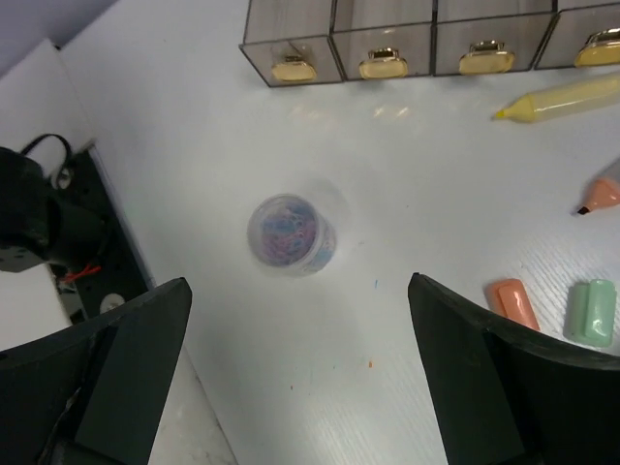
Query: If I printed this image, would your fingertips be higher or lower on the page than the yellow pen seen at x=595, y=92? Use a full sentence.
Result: In the image, the fingertips appear lower than the yellow pen seen at x=595, y=92.
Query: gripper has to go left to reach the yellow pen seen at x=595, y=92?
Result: No
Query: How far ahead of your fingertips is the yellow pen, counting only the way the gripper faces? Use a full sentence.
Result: Looking down the gripper's axis, the fingertips are behind the yellow pen by 18.3 cm.
